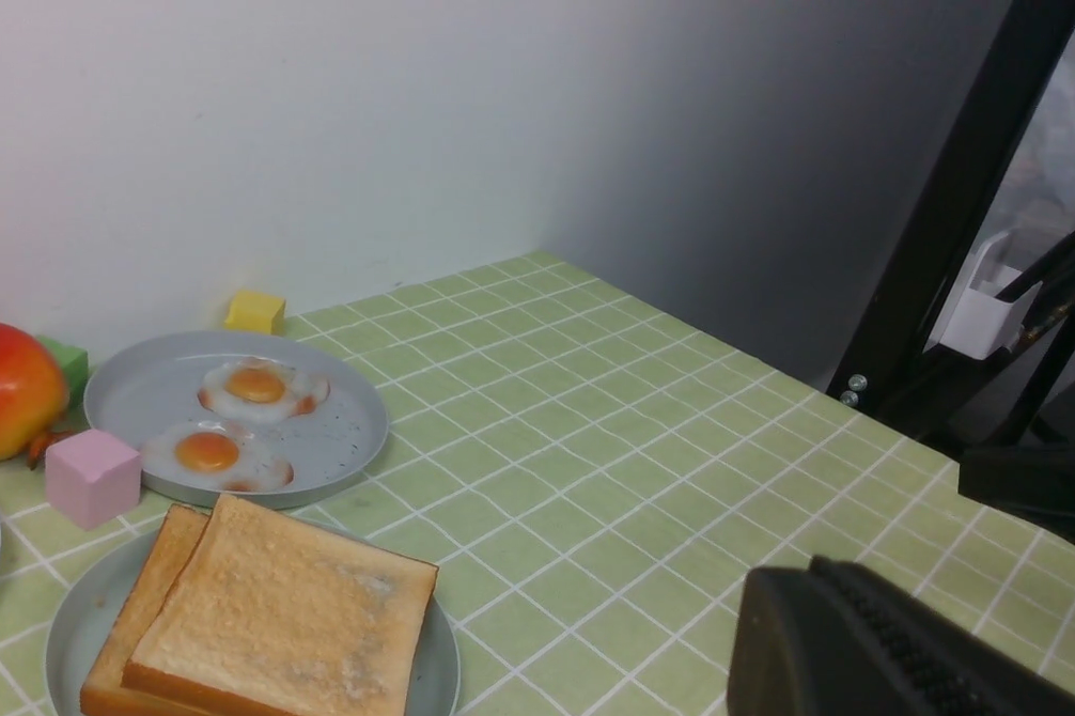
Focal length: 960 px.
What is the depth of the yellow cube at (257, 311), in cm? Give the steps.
True size ≈ 4.1 cm
Edge pixels: (229, 308), (283, 315)
Size in the image = sqrt((283 - 229)^2 + (315 - 308)^2) = 54 px
Distance = focal length * true size / size in the image = 960 * 4.1 / 54 = 72.9 cm
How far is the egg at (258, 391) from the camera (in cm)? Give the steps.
True size ≈ 8.4 cm
Edge pixels: (203, 377), (316, 407)
Size in the image = sqrt((316 - 203)^2 + (407 - 377)^2) = 117 px
Distance = focal length * true size / size in the image = 960 * 8.4 / 117 = 68.9 cm
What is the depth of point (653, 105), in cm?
106.1
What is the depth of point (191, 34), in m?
0.607
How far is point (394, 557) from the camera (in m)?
0.500
